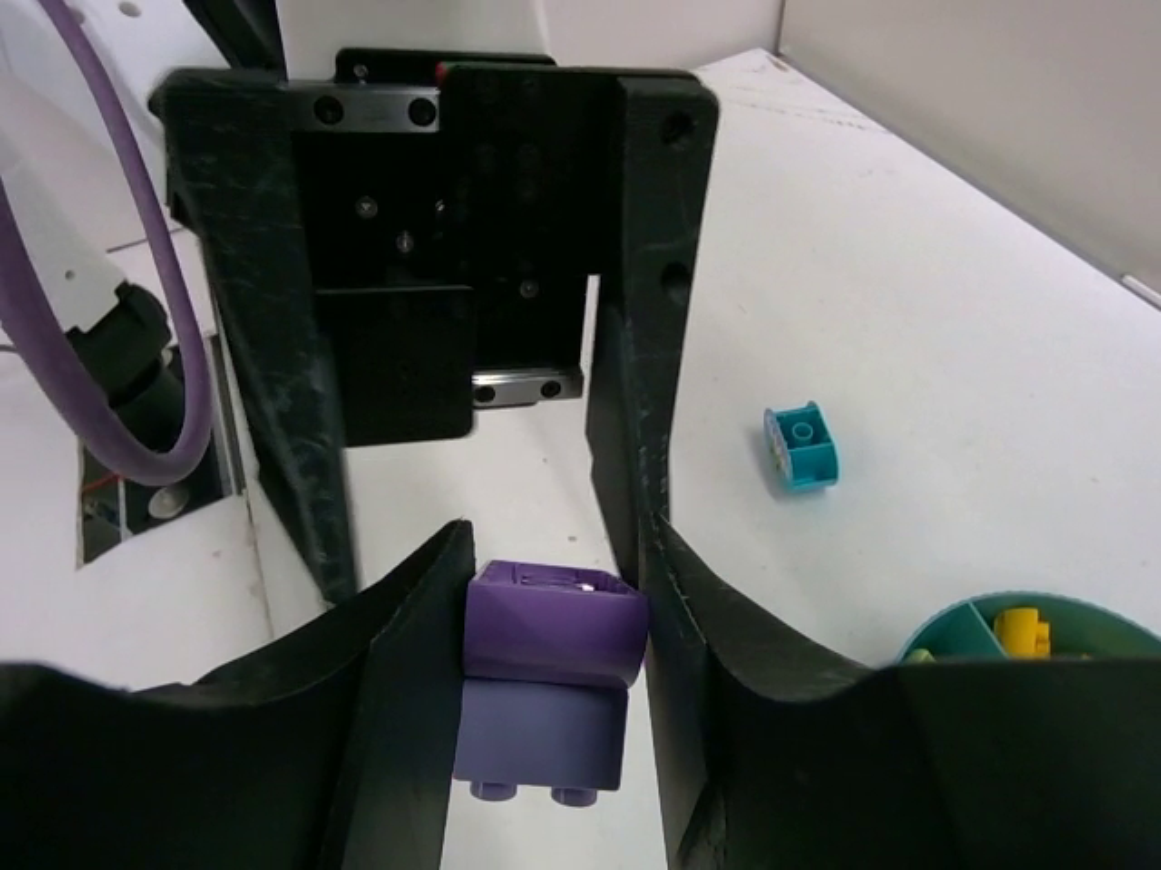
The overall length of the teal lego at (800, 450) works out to 5.4 centimeters.
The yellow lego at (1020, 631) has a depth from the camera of 33.2 centimeters.
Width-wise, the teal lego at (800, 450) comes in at 3.7 centimeters.
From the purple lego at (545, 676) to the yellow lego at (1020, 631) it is 29.7 centimeters.
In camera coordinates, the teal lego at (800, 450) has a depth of 46.1 centimeters.
